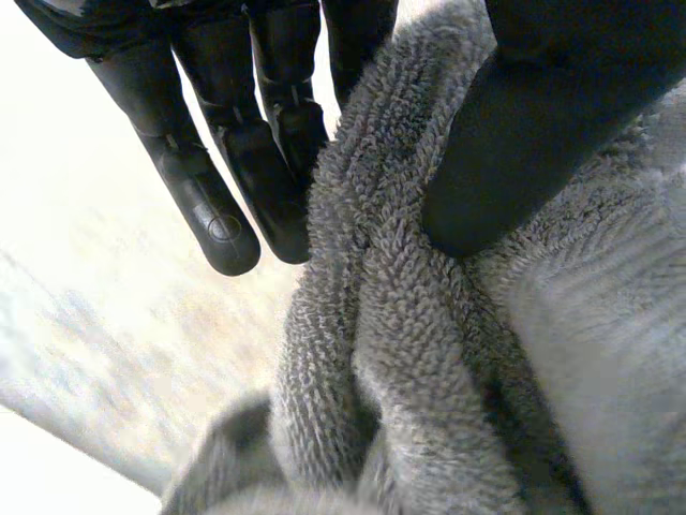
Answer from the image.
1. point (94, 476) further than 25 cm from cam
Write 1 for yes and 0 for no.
1
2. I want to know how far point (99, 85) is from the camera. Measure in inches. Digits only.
18.1
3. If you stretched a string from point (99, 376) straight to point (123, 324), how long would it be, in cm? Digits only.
5.8
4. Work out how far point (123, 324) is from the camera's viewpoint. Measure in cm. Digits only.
44.1
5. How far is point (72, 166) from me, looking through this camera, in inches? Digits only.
17.7
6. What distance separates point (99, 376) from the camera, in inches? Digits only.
17.1
